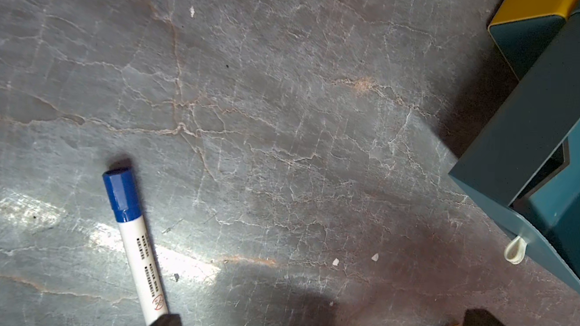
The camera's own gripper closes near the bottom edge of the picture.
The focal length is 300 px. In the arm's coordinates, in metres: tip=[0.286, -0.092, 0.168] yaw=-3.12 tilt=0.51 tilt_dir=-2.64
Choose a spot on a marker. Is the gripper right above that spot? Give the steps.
Marker: at (136, 244)
Going straight down, the gripper lands at: (234, 181)
Error right in the picture ≈ -0.069 m
Error up in the picture ≈ -0.028 m
Picture right, in the arm's axes = (cos(yaw), sin(yaw)) = (cos(-3.12), sin(-3.12)) = (-1.000, -0.022)
Picture up, in the arm's axes = (-sin(yaw), cos(yaw)) = (0.022, -1.000)
Move = error right × picture right + error up × picture up = -0.069 × (-1.000, -0.022) + (-0.028) × (0.022, -1.000) = (0.068, 0.030) m
Target = tip + move = (0.286, -0.092) + (0.068, 0.030) = (0.354, -0.062) m
Distance to move = √(0.068² + 0.030²) = 0.074 m
Lined up (within 0.02 m)? 0.074 ≥ 0.02, so no
